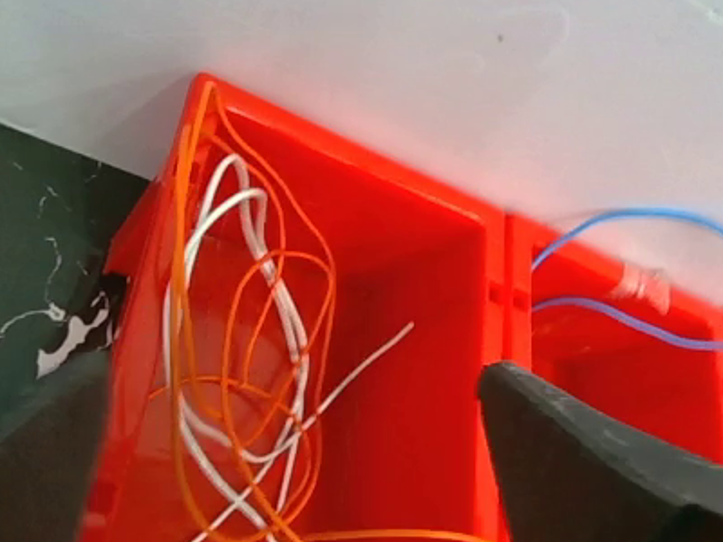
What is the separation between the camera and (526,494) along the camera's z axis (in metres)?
0.116

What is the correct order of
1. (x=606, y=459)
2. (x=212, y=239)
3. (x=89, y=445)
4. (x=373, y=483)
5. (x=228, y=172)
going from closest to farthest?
(x=606, y=459) < (x=89, y=445) < (x=228, y=172) < (x=373, y=483) < (x=212, y=239)

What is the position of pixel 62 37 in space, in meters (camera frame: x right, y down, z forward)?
(-0.089, -0.070, 0.203)

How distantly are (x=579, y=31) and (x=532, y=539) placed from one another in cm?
12.8

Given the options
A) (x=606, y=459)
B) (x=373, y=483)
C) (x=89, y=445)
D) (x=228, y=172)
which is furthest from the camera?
(x=373, y=483)

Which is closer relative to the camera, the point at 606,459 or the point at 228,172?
the point at 606,459

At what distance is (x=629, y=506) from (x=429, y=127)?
155mm

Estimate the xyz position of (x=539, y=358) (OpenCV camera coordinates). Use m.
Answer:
(0.084, 0.042, 0.342)

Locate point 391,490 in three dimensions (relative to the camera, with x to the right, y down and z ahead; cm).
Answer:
(1.0, 7.4, 23.8)

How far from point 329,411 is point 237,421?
3.8cm

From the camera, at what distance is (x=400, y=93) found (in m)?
0.210

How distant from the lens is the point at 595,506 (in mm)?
93

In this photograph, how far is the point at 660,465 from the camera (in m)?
0.101

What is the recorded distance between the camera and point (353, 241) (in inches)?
10.44

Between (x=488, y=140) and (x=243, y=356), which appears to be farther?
(x=243, y=356)

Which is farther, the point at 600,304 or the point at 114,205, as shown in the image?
the point at 600,304

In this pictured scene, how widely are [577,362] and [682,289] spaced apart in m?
0.065

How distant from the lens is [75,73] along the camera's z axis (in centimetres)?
21.6

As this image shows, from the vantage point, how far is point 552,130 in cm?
21.9

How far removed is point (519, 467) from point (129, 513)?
0.499 feet

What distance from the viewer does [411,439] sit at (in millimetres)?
239

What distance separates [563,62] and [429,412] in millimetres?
116

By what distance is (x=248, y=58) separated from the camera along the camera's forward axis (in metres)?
0.203
